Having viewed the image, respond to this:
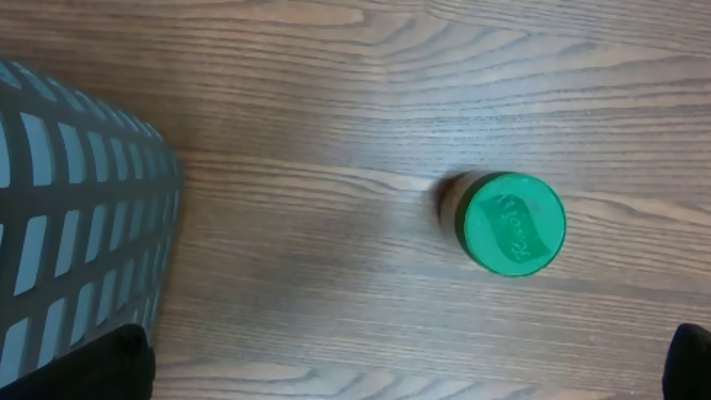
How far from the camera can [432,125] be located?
14.46 inches

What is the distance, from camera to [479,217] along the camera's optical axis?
28.8 centimetres

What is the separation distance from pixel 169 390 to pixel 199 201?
0.499 feet

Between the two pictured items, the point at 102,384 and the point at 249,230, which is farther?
the point at 249,230

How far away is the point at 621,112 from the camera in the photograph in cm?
36.6

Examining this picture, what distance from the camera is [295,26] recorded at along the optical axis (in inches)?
14.26

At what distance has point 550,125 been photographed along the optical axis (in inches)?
14.45

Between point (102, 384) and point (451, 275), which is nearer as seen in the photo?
point (102, 384)

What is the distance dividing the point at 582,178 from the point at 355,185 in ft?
0.599

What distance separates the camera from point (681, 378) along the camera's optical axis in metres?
0.086

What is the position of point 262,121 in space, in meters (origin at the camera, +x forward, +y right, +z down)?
(0.368, -0.071, -0.061)

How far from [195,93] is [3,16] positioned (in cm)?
15.2

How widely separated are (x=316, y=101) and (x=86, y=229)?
0.206m

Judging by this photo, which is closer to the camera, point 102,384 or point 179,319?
point 102,384

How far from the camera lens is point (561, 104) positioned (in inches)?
14.40

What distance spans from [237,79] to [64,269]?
21.7 centimetres

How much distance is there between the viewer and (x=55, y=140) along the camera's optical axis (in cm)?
16.9

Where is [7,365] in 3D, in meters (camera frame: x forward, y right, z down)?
(0.160, -0.112, 0.053)

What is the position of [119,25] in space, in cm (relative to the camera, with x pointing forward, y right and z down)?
(36.3, -17.8, -13.3)

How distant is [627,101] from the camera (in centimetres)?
36.5

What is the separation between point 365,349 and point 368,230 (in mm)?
96
